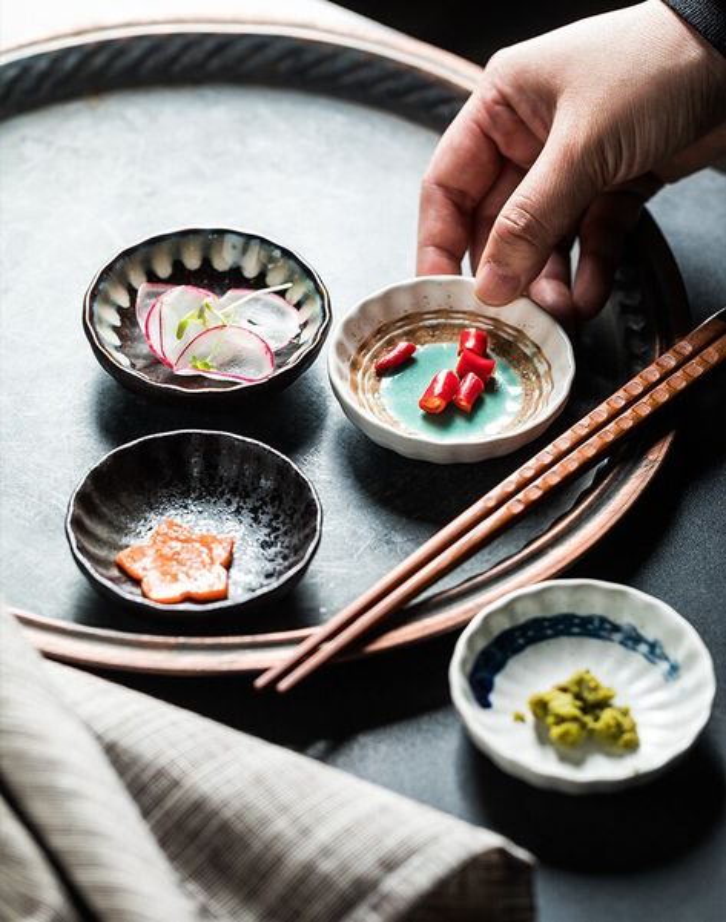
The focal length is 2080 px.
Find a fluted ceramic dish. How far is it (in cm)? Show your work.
Pixel: (567, 648)
Edge pixels: (450, 672), (714, 684)
Span in pixels = √((714 - 450)² + (684 - 672)²) = 264 px
Actual span ≈ 9.2 cm
Depth = focal length × actual span / span in pixels = 2080 × 9.2 / 264 = 72.5 cm
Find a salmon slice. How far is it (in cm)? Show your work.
Pixel: (180, 563)
Edge pixels: (117, 560), (227, 566)
Span in pixels = √((227 - 117)² + (566 - 560)²) = 110 px
Actual span ≈ 4.0 cm
Depth = focal length × actual span / span in pixels = 2080 × 4.0 / 110 = 75.6 cm
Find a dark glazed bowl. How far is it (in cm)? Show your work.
Pixel: (201, 503)
Edge pixels: (69, 507), (321, 519)
Span in pixels = √((321 - 69)² + (519 - 507)²) = 252 px
Actual span ≈ 9.5 cm
Depth = focal length × actual span / span in pixels = 2080 × 9.5 / 252 = 78.4 cm
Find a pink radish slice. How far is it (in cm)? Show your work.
Pixel: (227, 355)
Edge pixels: (180, 355), (273, 356)
Span in pixels = √((273 - 180)² + (356 - 355)²) = 93 px
Actual span ≈ 3.8 cm
Depth = focal length × actual span / span in pixels = 2080 × 3.8 / 93 = 85.0 cm
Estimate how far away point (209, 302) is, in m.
0.857
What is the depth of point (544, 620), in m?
0.730
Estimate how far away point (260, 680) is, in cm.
71.5
